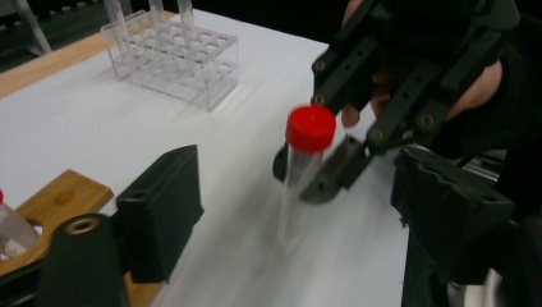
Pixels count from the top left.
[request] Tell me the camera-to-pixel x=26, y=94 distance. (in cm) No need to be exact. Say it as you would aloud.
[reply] Thirty-six centimetres
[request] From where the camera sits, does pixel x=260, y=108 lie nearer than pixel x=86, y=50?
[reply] Yes
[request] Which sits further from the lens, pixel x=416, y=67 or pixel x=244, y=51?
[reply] Pixel x=244, y=51
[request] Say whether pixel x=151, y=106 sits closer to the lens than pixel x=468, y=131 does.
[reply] No
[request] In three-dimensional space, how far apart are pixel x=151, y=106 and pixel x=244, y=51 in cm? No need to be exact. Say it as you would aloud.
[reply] Twenty-one centimetres
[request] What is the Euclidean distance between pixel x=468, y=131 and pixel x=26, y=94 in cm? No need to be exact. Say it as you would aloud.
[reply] Fifty centimetres
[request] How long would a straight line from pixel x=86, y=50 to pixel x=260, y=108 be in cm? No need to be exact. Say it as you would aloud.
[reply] Thirty-five centimetres
